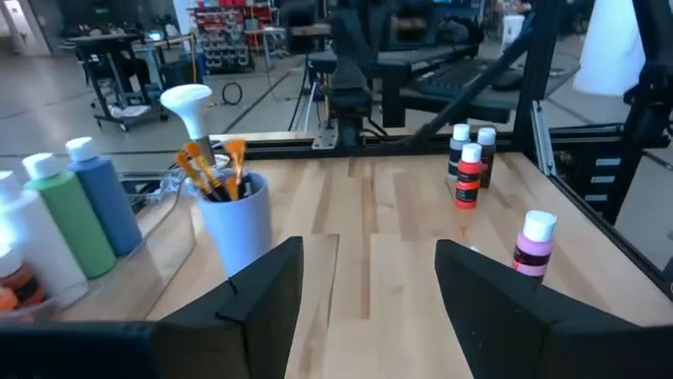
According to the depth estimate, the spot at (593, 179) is 70.5 cm from the camera.
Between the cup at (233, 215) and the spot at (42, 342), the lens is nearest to the spot at (42, 342).
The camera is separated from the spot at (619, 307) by 35.1 cm.
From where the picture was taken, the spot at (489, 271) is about 8.0 cm away.
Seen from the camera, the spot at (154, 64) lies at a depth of 404.8 cm.
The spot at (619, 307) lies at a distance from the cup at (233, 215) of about 41.2 cm.
